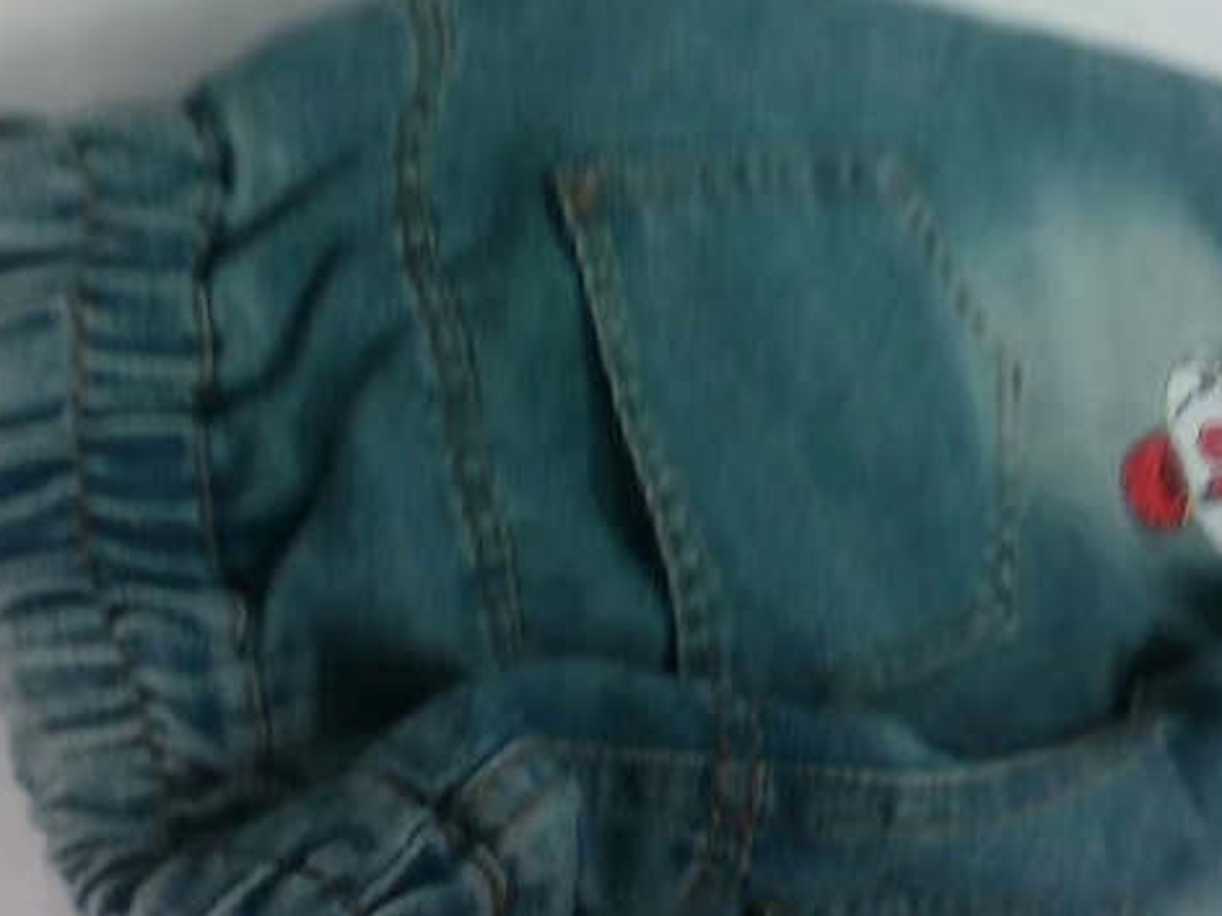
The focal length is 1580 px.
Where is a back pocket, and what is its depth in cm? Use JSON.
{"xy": [818, 387], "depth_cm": 33.9}
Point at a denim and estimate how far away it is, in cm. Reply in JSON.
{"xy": [644, 465], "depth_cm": 30.1}
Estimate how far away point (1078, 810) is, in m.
0.323
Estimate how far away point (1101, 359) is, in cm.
40.9
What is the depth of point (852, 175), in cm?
36.3
